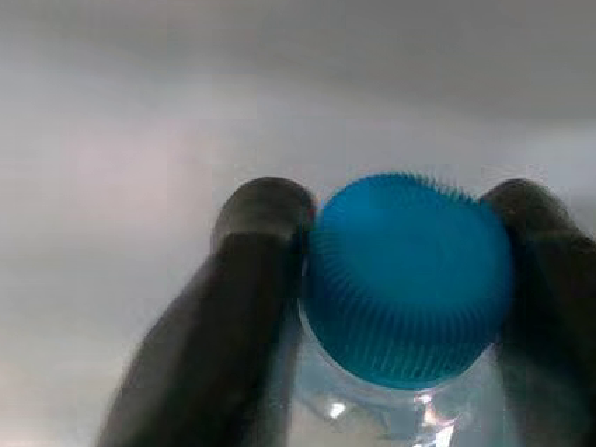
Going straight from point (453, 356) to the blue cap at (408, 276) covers 0.5 inches.
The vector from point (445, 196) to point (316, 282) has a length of 0.9 inches.
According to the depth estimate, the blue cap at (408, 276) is 3.0 inches from the camera.
